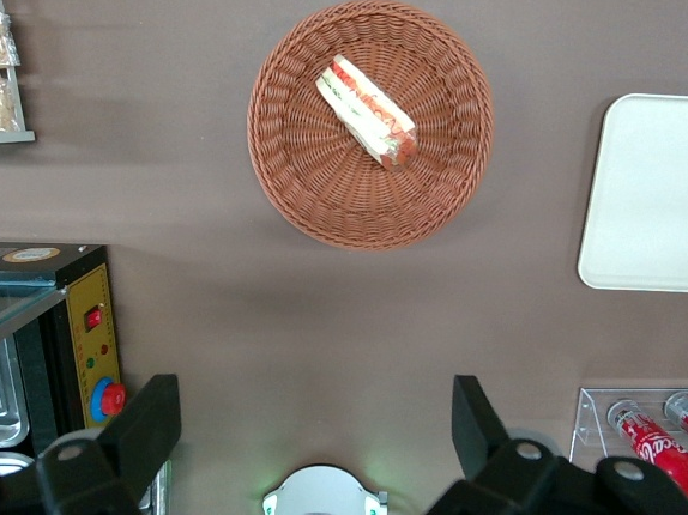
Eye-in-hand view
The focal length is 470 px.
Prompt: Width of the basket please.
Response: about 288 millimetres

